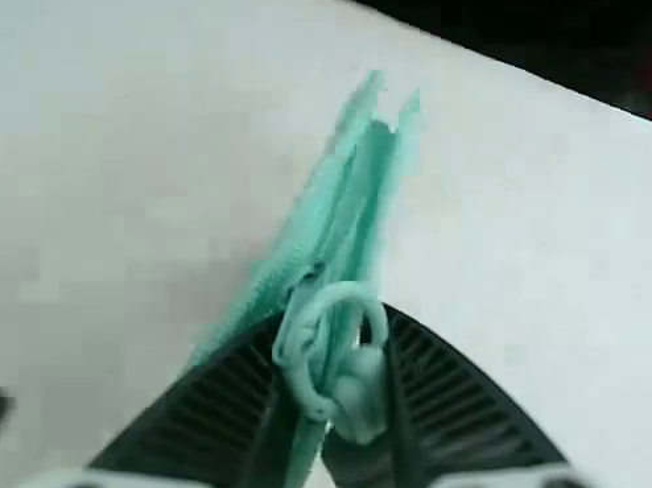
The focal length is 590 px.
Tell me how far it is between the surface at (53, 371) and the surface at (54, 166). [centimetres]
Roughly 13 cm in a straight line.
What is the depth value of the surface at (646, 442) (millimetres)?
It's roughly 354 mm from the lens.
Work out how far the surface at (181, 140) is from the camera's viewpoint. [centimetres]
I'd say 41 cm.
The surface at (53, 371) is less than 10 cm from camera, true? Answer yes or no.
no
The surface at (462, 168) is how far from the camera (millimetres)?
409 mm, roughly.
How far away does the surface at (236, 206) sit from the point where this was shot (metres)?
The surface at (236, 206) sits about 0.39 m away.
